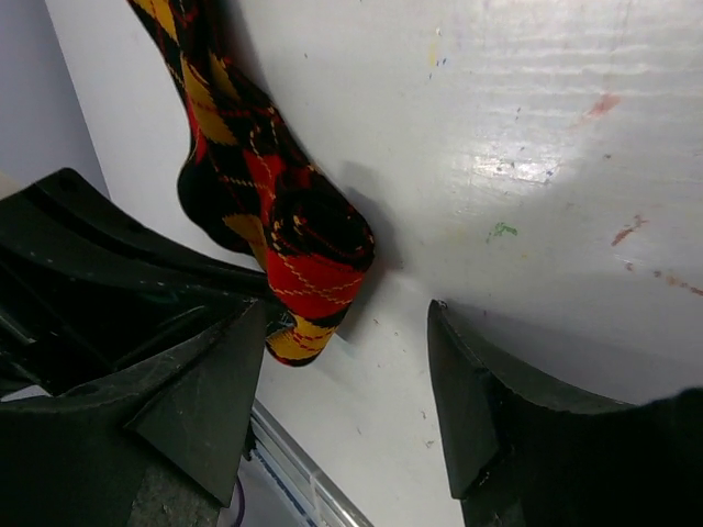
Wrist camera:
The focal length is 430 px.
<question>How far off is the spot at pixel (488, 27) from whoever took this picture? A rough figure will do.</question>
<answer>Its depth is about 4 in.</answer>
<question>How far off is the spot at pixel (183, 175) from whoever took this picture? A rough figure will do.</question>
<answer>Its depth is about 9 in.</answer>
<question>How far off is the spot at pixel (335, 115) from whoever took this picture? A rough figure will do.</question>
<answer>Its depth is about 6 in.</answer>
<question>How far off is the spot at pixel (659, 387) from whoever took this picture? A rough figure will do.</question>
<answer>Its depth is about 4 in.</answer>
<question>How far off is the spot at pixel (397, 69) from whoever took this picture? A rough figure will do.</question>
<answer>Its depth is about 5 in.</answer>
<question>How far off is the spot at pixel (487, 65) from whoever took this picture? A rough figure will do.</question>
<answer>Its depth is about 4 in.</answer>
